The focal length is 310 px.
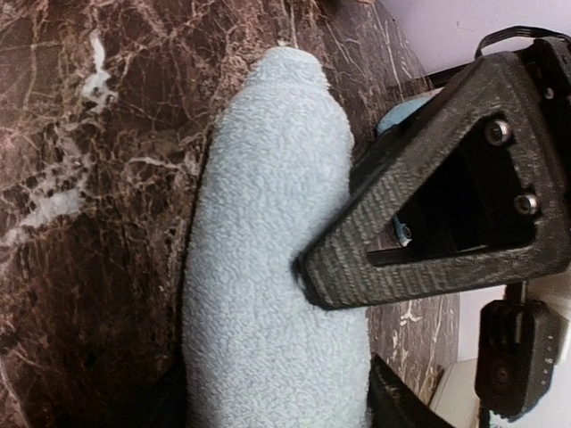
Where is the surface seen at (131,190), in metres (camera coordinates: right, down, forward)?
(-0.046, -0.008, 0.090)

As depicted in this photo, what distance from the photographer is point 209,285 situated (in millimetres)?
79

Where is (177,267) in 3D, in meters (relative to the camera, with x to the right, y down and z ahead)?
(-0.034, 0.018, 0.099)

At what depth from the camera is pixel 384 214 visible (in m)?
0.069

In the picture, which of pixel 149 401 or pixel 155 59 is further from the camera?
pixel 155 59

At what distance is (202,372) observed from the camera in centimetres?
7.3

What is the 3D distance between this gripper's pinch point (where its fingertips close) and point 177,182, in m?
0.073

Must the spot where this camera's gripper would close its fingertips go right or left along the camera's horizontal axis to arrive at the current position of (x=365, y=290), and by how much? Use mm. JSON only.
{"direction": "right", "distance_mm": 21}

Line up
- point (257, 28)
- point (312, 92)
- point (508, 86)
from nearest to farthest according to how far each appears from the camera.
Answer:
point (508, 86), point (312, 92), point (257, 28)

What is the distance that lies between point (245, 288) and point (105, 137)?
6.4 cm

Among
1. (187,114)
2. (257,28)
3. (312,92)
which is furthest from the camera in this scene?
(257,28)

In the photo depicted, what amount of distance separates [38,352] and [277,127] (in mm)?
93

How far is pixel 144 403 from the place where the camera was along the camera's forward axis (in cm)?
6.2

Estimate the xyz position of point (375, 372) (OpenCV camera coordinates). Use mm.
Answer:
(28, 45, 76)

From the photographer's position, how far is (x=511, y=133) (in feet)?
0.208

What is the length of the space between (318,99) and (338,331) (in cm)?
6.7

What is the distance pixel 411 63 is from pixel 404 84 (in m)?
0.130

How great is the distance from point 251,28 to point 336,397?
0.558 feet

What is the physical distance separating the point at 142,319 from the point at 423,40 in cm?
70.3

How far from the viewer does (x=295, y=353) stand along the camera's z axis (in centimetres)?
6.9

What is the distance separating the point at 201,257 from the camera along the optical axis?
8.3 cm

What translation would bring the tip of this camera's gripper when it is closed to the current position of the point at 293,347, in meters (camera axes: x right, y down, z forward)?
(0.004, -0.020, -0.024)

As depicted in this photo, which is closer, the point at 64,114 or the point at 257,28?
the point at 64,114

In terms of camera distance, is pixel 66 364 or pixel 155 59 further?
pixel 155 59

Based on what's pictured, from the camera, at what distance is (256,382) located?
6.7 centimetres

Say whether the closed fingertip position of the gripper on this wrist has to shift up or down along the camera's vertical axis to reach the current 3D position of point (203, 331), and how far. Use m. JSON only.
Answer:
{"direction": "up", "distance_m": 0.021}

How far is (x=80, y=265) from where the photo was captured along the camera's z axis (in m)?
0.075
